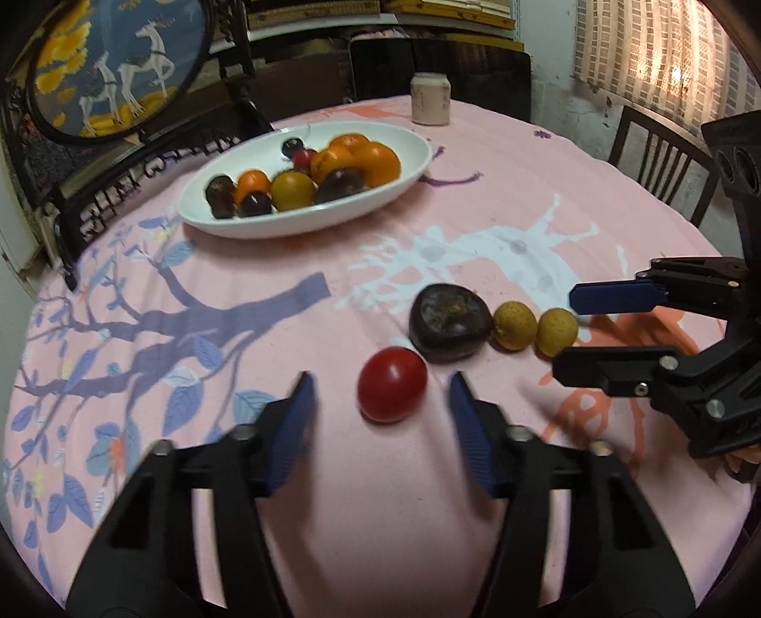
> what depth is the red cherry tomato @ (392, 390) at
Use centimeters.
roughly 10.8cm
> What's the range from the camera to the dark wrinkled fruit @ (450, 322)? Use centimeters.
roughly 13.3cm
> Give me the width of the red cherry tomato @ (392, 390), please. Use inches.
roughly 1.1in
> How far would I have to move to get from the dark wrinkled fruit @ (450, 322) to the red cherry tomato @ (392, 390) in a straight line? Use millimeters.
roughly 45mm
